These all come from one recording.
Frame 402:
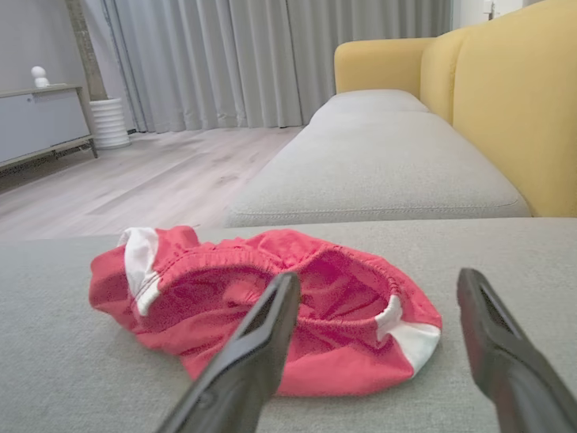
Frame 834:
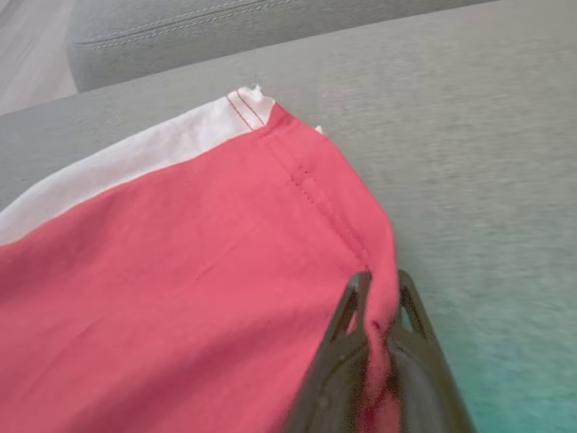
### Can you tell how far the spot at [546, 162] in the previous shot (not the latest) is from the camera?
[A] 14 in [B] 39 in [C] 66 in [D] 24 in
[D] 24 in

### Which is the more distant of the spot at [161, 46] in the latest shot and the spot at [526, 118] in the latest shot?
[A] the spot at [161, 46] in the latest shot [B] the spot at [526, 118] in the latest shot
[A] the spot at [161, 46] in the latest shot

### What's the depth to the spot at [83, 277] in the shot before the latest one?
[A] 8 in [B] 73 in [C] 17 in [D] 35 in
[C] 17 in

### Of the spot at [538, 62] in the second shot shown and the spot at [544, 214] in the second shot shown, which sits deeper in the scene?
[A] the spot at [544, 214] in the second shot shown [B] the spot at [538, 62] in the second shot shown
[B] the spot at [538, 62] in the second shot shown

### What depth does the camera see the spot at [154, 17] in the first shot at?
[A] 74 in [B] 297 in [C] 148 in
[C] 148 in

